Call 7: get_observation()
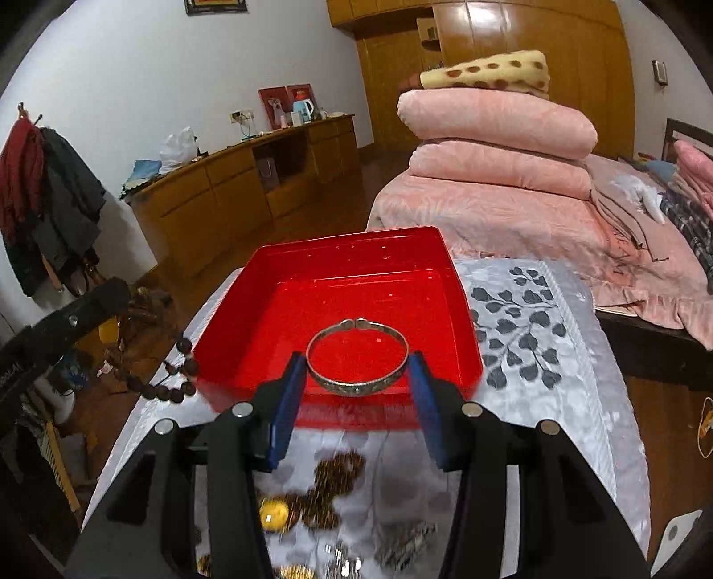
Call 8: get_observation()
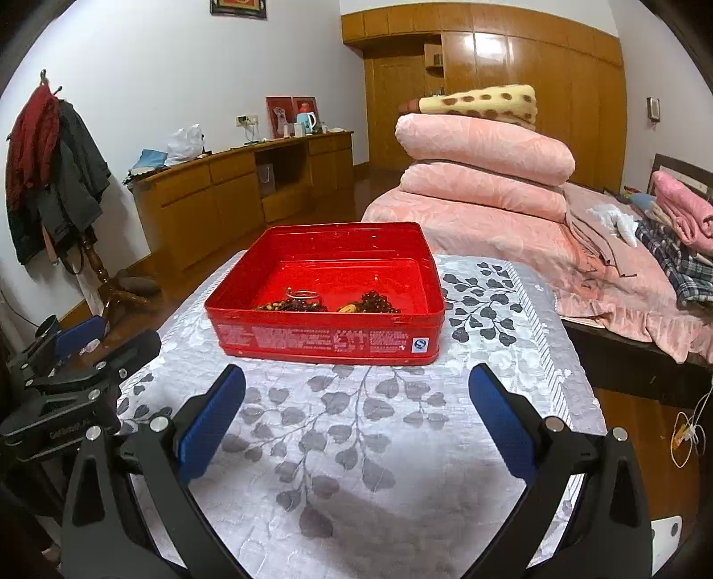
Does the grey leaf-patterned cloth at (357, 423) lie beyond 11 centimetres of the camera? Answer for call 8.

yes

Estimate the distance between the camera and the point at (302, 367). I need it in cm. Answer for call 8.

27.6 centimetres

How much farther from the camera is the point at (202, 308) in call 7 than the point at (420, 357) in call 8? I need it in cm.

12.8 centimetres

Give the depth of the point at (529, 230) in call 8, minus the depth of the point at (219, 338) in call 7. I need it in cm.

45.0 centimetres

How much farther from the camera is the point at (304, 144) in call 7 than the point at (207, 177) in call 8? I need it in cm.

60.1 centimetres

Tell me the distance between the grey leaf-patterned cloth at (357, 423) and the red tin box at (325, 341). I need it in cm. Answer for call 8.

8.4 centimetres

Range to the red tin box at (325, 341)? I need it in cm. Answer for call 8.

25.9 centimetres

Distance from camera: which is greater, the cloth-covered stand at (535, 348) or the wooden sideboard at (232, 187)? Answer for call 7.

the wooden sideboard

